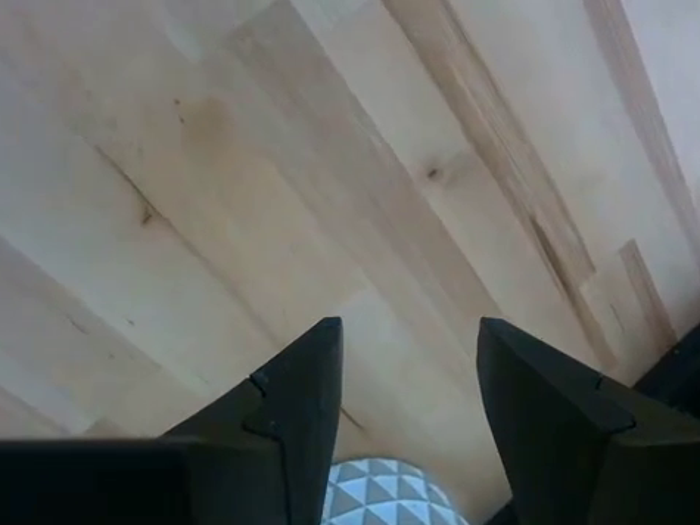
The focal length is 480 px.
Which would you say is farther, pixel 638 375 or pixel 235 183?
pixel 638 375

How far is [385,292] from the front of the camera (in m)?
0.229

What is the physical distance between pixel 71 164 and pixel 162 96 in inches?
1.59

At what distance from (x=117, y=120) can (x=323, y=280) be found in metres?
0.102

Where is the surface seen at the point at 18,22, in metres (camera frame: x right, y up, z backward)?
(-0.107, 0.077, -0.158)

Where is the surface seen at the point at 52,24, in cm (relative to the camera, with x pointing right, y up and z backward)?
(-9.8, 7.8, -16.1)

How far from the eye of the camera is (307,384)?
0.241ft

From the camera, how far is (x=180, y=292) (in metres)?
0.200

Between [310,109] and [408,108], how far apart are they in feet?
0.141

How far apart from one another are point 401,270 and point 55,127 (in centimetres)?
14.8

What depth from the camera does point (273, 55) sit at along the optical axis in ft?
0.599

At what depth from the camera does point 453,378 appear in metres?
0.257

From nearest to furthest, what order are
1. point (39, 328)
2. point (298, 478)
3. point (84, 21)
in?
point (298, 478) → point (84, 21) → point (39, 328)

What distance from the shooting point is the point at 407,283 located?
9.08 inches

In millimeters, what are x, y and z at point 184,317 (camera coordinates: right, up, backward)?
(-69, -23, -204)

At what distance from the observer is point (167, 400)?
0.213 meters

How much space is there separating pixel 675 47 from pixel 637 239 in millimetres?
102

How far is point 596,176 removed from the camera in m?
0.244

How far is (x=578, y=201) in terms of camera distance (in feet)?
0.806

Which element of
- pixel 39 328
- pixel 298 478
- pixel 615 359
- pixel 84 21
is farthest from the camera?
pixel 615 359

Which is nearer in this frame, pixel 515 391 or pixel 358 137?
pixel 515 391

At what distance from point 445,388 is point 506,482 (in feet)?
0.305

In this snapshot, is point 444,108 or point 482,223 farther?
point 482,223
